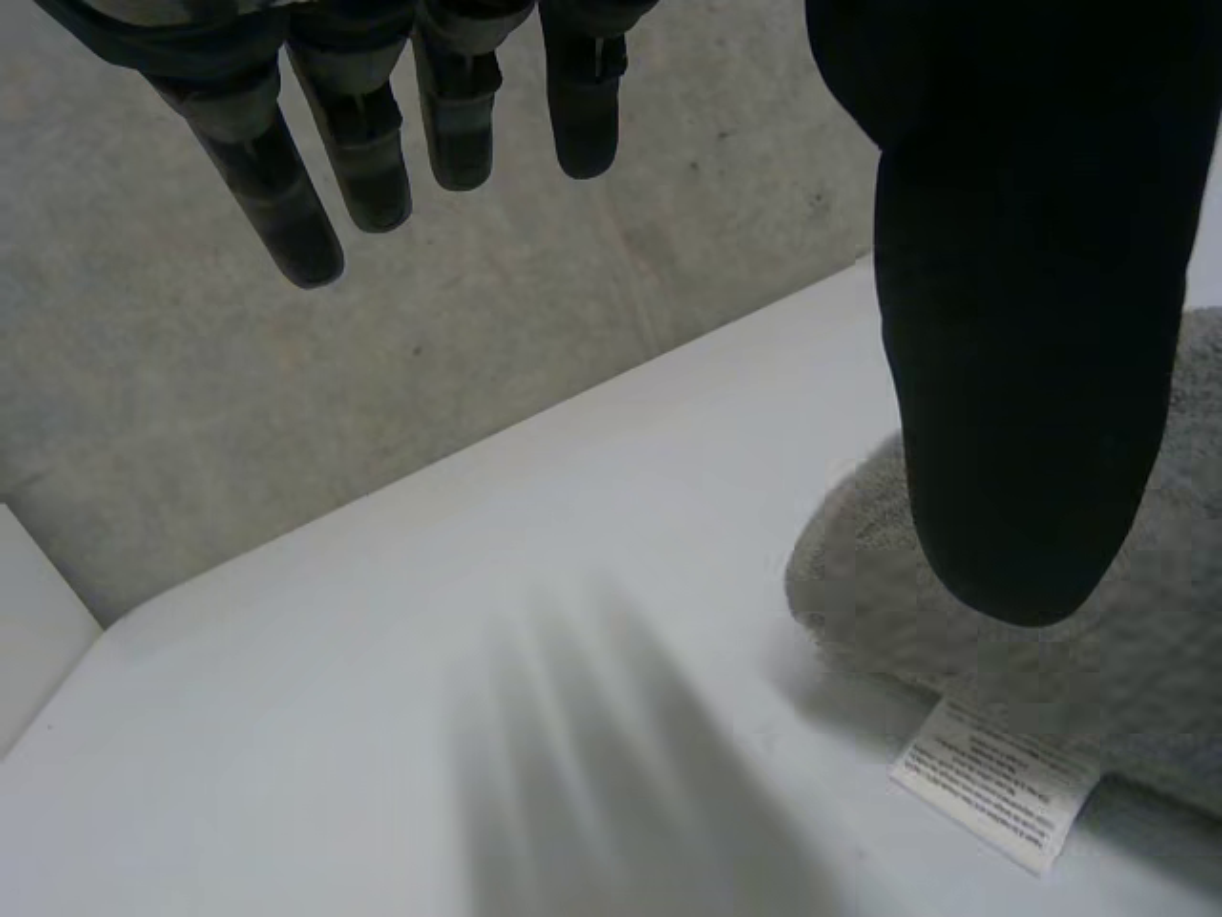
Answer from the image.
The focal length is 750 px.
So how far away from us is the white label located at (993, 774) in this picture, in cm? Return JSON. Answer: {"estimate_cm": 18.8}
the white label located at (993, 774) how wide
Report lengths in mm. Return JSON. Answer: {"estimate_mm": 42}
